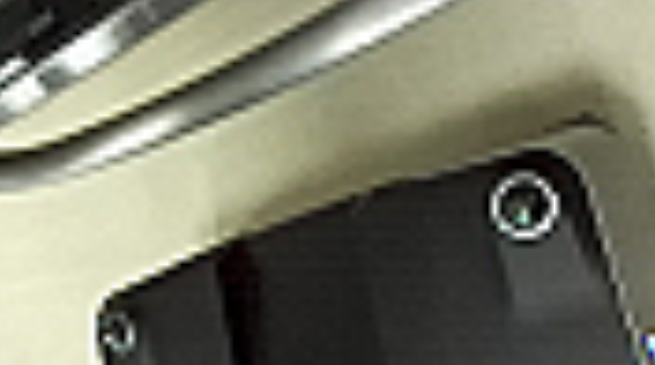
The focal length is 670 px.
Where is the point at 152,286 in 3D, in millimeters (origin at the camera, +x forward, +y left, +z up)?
(823, 213, -128)

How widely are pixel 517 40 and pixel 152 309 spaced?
0.565m

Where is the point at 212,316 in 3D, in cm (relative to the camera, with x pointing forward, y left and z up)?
(76.5, 13.1, -15.4)

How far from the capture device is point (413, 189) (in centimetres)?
63.6

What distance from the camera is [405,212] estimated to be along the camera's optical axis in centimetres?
63.9

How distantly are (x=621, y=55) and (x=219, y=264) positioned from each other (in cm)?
53.3

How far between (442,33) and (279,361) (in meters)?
0.477

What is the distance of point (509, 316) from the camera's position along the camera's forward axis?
1.884 feet

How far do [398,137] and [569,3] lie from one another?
0.274 m

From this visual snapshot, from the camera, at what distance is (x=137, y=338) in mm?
826

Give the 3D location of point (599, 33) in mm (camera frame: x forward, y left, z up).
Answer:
(811, -326, 178)

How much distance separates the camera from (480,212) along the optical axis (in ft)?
1.964

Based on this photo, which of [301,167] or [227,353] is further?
[301,167]

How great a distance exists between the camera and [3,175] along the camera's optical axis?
0.444 meters

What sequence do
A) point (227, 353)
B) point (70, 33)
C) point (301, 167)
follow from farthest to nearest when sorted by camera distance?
point (301, 167) > point (227, 353) > point (70, 33)

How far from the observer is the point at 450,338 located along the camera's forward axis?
1.968ft

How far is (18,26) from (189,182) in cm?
74.8

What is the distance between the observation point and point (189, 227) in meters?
1.146

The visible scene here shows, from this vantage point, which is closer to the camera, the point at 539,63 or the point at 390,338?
the point at 390,338

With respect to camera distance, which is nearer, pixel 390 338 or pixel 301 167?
pixel 390 338

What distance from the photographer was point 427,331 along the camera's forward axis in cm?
61.2

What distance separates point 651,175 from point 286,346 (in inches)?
18.39

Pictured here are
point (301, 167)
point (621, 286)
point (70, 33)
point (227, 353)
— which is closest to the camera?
point (70, 33)
